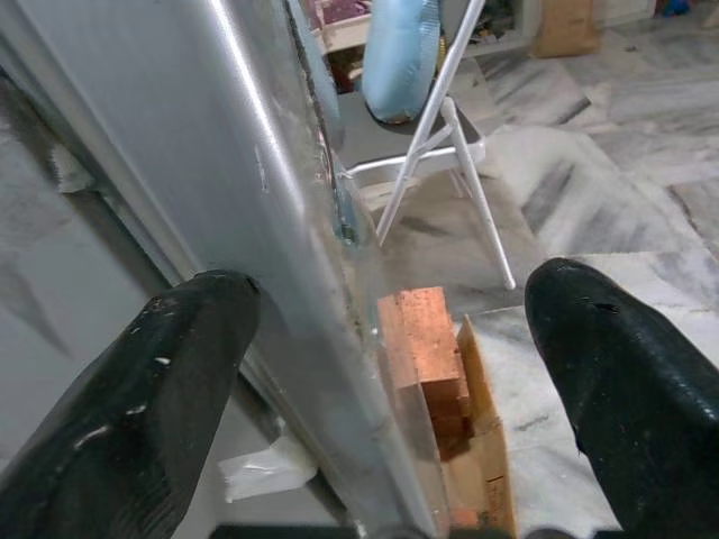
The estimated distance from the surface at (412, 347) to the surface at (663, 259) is sixty-four centimetres.
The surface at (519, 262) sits one hundred eight centimetres from the camera.
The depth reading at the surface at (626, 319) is seven centimetres.
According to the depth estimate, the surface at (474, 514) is seventy-four centimetres from the camera.
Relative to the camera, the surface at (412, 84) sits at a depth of eighty-three centimetres.
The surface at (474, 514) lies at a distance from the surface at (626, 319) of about seventy-nine centimetres.
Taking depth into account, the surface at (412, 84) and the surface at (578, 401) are eighty-three centimetres apart.
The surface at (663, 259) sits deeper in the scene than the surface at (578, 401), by ninety-three centimetres.
